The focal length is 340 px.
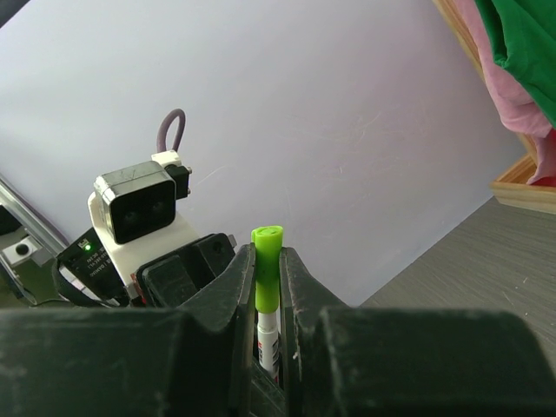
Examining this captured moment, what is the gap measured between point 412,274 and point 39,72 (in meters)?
0.890

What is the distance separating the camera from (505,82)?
0.419 m

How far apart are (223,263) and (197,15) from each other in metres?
0.660

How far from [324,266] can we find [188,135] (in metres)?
0.431

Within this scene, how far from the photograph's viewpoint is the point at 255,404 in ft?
0.570

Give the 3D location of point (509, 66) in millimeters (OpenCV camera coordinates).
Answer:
(246, -152, 351)

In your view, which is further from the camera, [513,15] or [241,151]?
[241,151]

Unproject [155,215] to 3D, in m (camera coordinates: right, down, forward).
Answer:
(-0.076, 0.002, 0.219)

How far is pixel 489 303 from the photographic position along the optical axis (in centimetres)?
53.2

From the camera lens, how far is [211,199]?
77.2cm

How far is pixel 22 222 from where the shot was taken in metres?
0.704

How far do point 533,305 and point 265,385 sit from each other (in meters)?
0.487

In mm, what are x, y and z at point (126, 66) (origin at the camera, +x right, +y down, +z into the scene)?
(-306, -304, 705)

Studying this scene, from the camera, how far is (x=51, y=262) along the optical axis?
2.374 feet

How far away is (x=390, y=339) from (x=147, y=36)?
81.1 centimetres

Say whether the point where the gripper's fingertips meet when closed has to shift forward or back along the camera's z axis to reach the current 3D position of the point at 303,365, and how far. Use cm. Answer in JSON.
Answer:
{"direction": "back", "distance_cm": 9.4}

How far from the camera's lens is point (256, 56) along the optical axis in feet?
2.362

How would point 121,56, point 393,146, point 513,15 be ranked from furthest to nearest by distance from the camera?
1. point 393,146
2. point 121,56
3. point 513,15

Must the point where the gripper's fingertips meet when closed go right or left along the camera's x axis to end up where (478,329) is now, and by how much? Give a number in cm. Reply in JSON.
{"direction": "right", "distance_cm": 2.2}

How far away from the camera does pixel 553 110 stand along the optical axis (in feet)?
1.249

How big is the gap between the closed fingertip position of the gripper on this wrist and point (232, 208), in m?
0.637

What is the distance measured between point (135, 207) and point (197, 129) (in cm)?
57.0

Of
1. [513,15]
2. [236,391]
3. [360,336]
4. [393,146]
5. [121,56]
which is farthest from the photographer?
[393,146]

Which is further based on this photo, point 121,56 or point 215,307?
point 121,56

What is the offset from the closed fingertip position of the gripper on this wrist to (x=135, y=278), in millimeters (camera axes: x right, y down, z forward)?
(-80, 22, 54)

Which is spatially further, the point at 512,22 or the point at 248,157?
the point at 248,157

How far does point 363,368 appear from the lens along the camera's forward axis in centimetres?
3.1
